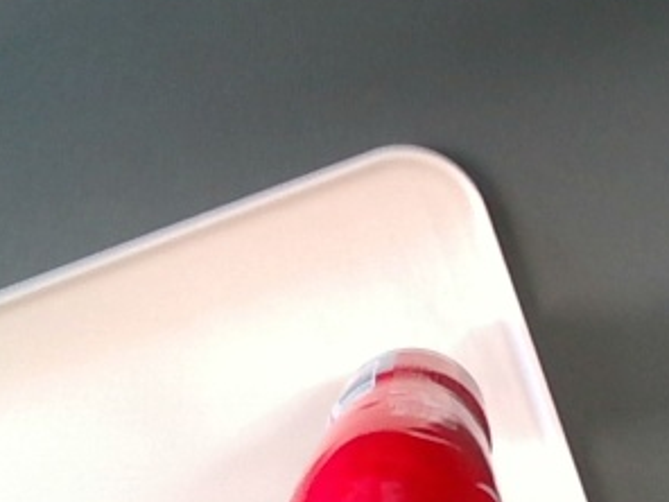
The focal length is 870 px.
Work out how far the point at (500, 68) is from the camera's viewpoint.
about 33.1 centimeters
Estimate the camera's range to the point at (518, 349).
about 33.7 centimeters
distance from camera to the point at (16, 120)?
about 36.8 centimeters
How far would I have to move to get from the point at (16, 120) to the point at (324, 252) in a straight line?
about 13.5 centimeters
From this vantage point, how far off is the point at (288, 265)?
about 34.7 centimeters
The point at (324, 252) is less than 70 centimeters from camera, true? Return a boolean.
true
